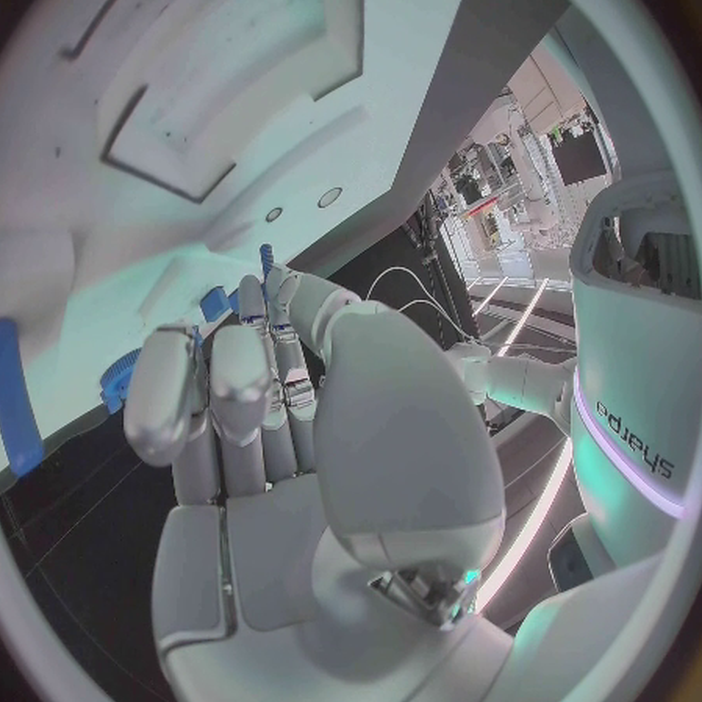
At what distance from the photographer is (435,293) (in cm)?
69.5

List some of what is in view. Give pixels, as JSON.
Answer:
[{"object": "gear", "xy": [119, 386]}, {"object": "blue peg", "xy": [265, 261]}, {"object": "long blue cylinder", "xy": [10, 393]}]

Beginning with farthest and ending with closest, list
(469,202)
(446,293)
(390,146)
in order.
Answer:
(469,202)
(446,293)
(390,146)

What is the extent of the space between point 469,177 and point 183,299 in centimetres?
367.0

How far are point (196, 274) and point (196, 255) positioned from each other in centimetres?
2.1

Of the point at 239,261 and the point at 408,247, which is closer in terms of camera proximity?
the point at 239,261

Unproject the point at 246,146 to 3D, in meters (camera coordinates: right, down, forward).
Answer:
(-0.038, -0.062, 0.058)

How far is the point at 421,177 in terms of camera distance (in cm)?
27.8

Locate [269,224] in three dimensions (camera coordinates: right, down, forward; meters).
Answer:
(-0.058, -0.074, 0.134)

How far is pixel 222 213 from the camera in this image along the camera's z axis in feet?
0.29

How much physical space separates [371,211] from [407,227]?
1.496 feet

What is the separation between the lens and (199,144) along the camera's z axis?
1.48 inches

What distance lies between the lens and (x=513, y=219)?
231.9 cm

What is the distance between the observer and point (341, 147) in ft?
0.35

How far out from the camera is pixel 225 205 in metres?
0.09

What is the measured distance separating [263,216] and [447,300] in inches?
26.71

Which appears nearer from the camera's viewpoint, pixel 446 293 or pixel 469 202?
pixel 446 293

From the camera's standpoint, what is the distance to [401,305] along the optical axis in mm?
712
